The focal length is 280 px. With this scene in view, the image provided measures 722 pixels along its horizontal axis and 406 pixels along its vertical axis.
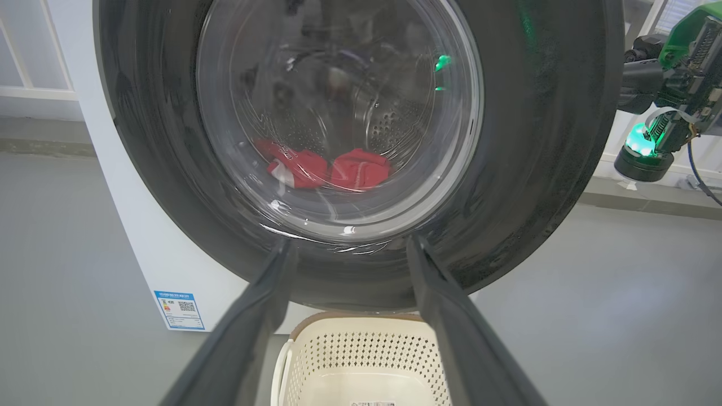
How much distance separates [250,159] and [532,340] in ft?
2.28

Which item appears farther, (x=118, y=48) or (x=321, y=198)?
(x=321, y=198)

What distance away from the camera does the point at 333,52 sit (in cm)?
32.4

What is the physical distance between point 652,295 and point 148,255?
1276 mm

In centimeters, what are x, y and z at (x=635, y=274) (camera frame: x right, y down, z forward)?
(90.6, 23.7, 85.2)

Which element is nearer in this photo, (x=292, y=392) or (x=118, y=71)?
(x=118, y=71)

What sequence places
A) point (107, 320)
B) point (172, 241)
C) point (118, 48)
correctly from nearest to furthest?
point (118, 48) < point (172, 241) < point (107, 320)

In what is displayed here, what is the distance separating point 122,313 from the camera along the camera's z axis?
1.805 feet

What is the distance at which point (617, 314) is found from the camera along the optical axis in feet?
2.30

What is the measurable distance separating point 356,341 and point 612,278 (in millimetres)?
865

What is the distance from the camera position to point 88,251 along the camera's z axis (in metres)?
0.68

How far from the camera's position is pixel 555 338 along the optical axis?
24.40 inches

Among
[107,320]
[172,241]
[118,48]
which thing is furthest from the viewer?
[107,320]

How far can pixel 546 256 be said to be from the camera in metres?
0.88

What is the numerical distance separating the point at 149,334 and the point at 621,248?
4.750 feet

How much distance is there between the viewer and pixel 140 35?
24.2 centimetres

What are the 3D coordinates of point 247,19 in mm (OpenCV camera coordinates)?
(-119, -196, 286)

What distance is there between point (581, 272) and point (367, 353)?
761mm

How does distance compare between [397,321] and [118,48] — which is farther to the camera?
[397,321]

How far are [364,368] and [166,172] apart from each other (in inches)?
18.11

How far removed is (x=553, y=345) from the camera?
60.3 cm

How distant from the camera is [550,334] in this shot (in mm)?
628

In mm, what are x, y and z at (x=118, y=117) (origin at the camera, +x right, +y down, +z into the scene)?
(-246, -87, 270)
